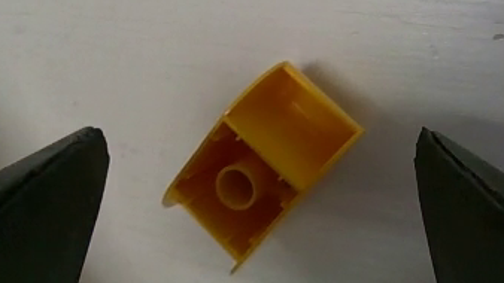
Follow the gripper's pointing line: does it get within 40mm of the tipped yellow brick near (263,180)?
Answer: Yep
